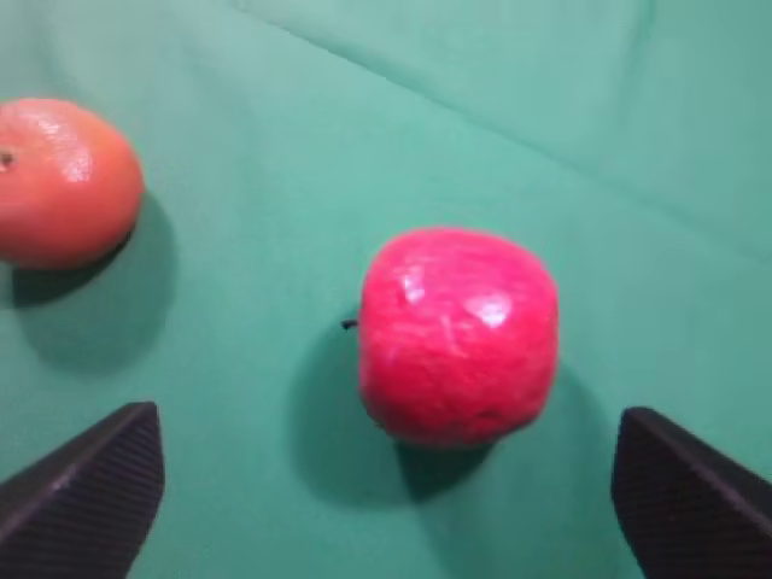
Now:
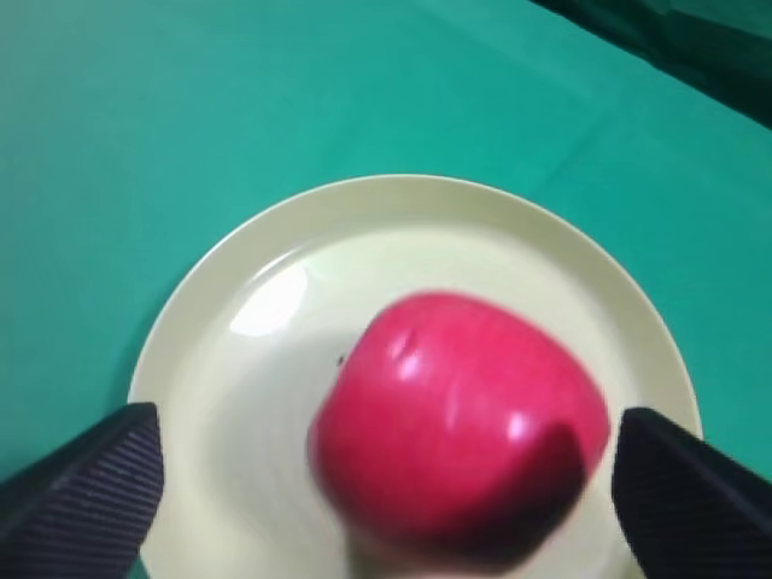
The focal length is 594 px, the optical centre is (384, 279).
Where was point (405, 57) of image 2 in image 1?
out of view
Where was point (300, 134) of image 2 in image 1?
out of view
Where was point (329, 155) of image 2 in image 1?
out of view
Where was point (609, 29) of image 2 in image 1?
out of view
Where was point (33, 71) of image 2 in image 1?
out of view
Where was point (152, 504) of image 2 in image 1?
on the gripper
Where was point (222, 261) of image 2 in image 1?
out of view
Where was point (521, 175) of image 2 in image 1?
out of view
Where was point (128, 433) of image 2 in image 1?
on the gripper
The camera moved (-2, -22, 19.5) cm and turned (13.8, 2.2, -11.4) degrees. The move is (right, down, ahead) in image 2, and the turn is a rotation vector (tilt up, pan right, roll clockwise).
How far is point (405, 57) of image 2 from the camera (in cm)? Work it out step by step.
In image 1: out of view, so can't triangulate
Estimated depth ≈ 31.1 cm
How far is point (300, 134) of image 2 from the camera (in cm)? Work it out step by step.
In image 1: out of view, so can't triangulate
Estimated depth ≈ 28.1 cm
